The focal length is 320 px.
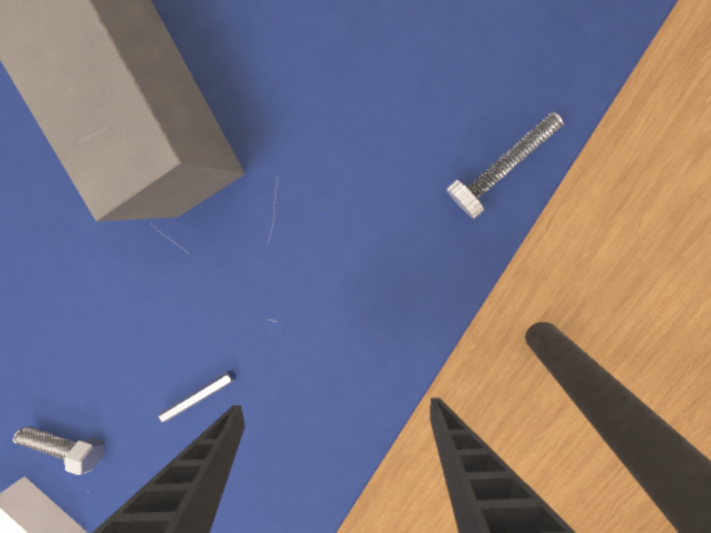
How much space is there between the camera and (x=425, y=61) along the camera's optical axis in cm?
15.2

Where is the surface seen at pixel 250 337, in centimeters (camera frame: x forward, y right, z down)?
(19.6, -6.4, 4.3)

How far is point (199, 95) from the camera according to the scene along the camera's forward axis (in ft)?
0.56

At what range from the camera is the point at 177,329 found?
20.5cm

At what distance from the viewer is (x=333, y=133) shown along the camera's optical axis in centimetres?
16.5

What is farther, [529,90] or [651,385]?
[651,385]

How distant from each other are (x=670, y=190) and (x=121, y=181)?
108.3 centimetres

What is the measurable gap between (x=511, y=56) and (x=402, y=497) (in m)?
1.27

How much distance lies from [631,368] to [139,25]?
117.4 cm

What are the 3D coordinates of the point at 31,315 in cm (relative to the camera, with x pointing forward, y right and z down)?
(22.4, -22.5, 3.4)

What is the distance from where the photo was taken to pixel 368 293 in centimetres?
17.8

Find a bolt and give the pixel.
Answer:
(503, 165)

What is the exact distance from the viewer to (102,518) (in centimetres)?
25.0

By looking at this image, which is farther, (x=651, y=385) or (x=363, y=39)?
(x=651, y=385)

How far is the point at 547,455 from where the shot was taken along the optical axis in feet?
3.14

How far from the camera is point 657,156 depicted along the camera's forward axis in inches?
30.35

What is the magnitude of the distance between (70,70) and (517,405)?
1.12 m

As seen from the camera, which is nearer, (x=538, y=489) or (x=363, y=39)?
(x=363, y=39)

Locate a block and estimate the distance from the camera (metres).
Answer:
(115,104), 0.128 metres
